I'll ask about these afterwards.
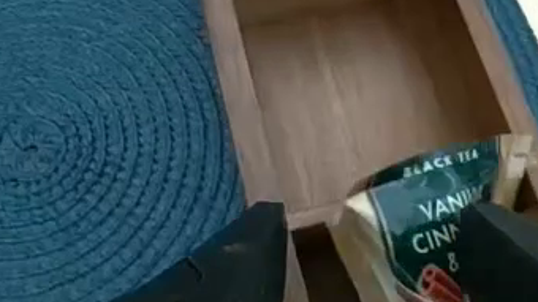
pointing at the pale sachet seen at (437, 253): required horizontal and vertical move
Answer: right by 13 millimeters, down by 7 millimeters
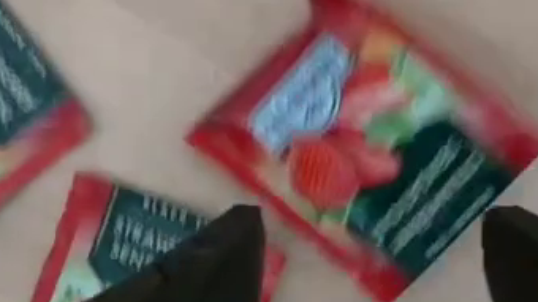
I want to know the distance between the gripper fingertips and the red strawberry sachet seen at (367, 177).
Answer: approx. 49 millimeters
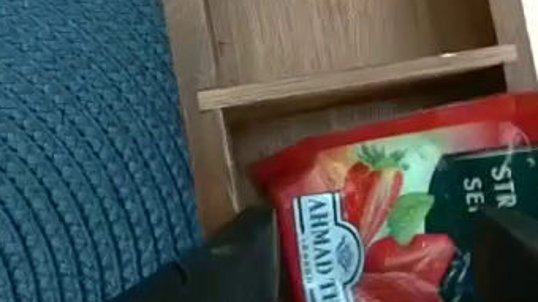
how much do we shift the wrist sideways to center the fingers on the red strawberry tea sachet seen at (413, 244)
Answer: right by 14 millimeters
